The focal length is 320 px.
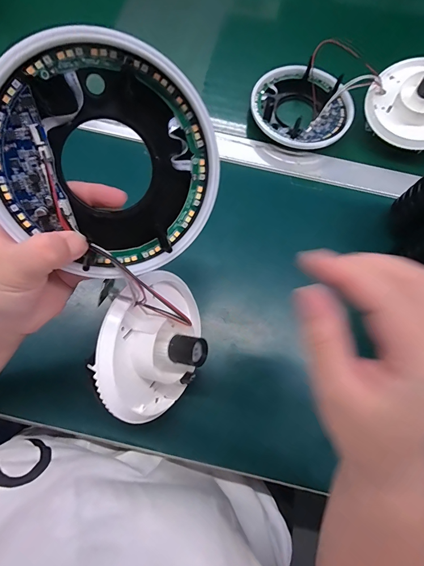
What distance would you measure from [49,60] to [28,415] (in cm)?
31.1

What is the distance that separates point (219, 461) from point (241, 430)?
1.52 inches

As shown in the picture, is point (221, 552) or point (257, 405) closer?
point (221, 552)

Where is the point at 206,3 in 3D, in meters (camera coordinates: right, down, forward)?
(-0.009, -0.436, 0.499)

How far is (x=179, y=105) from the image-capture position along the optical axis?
19.5 centimetres

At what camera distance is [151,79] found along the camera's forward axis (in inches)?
7.27

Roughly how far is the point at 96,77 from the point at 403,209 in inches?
13.12

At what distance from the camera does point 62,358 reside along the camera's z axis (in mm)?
344

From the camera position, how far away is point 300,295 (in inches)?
6.61

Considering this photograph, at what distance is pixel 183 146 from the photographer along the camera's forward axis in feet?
0.694

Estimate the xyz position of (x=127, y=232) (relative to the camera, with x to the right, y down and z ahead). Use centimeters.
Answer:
(-5.9, -3.5, 22.2)

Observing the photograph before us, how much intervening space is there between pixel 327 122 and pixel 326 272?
0.362 m

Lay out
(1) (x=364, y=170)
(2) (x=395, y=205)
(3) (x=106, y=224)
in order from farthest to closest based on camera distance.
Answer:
1. (1) (x=364, y=170)
2. (2) (x=395, y=205)
3. (3) (x=106, y=224)

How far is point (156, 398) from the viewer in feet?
0.956

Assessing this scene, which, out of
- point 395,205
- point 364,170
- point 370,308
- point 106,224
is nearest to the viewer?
point 370,308

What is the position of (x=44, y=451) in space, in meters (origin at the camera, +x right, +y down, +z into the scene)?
(-0.129, 0.130, 0.247)

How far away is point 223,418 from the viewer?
1.164 feet

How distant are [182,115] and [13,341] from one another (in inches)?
7.64

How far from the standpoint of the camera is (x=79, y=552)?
0.652 feet

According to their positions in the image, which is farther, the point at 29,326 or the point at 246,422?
the point at 246,422

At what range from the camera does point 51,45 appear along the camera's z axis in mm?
162

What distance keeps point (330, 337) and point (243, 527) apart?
1.015 feet

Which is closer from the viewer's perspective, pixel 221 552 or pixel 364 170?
pixel 221 552
